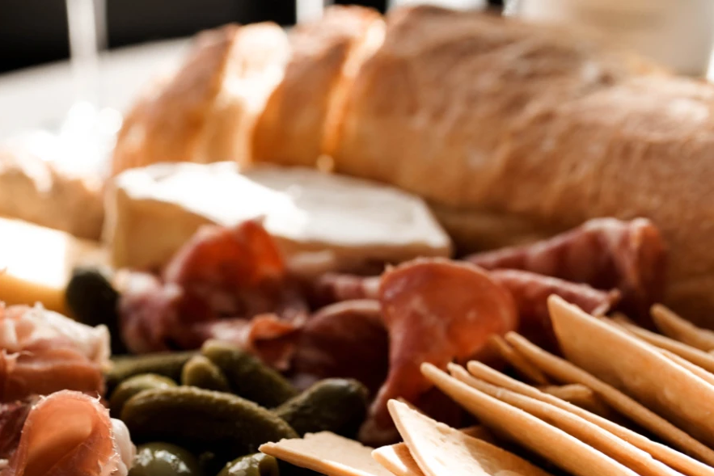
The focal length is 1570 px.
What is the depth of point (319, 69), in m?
0.457
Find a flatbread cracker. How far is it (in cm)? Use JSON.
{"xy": [347, 466], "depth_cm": 30.7}
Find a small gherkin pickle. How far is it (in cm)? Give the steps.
Position in the image: (202, 419)
Opposite edges: (123, 410), (293, 431)
Size in pixels = √((293 - 123)² + (431 - 410)²) = 171 px
True size ≈ 3.7 cm
Distance = focal length · true size / size in pixels = 1570 · 3.7 / 171 = 34.0 cm
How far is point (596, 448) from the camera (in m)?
0.303
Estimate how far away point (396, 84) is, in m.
0.449
